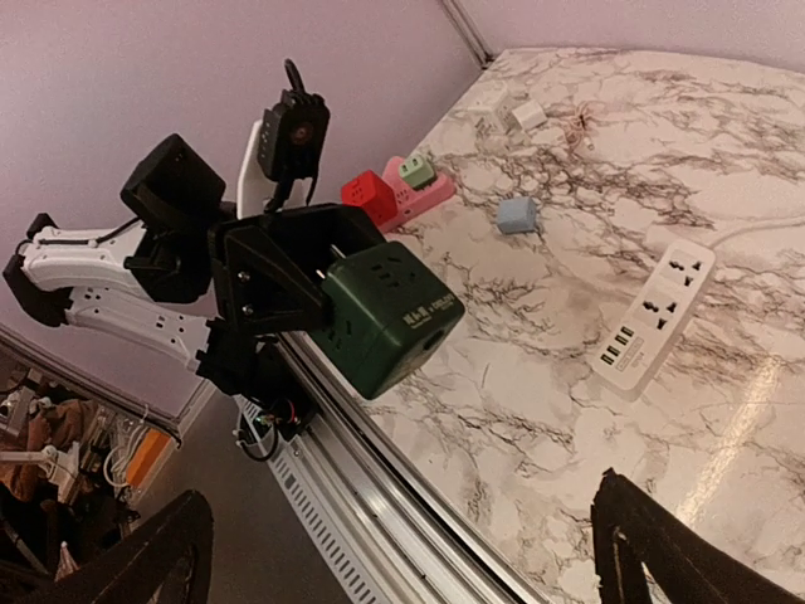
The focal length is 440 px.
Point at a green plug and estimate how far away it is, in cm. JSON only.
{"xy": [384, 315], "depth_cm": 19.7}
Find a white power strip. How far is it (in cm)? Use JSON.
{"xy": [654, 315], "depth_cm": 33.6}
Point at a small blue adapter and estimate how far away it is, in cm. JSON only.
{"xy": [516, 214], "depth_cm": 50.4}
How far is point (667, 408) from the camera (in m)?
0.315
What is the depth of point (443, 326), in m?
0.211
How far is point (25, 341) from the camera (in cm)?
56.6
